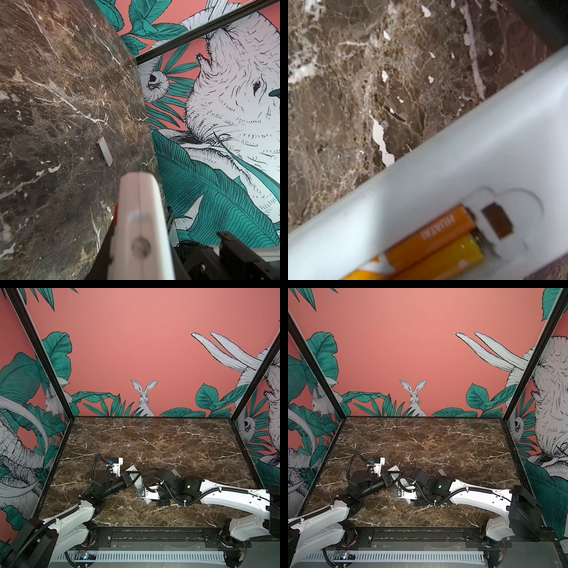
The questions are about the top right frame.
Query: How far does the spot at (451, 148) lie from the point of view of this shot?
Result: 3.6 inches.
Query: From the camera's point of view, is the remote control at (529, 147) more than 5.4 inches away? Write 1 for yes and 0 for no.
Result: 0
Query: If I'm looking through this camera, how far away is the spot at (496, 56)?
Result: 10.1 inches.
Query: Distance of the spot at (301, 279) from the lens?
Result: 3.6 inches.
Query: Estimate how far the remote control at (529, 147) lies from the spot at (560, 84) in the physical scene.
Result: 0.6 inches.
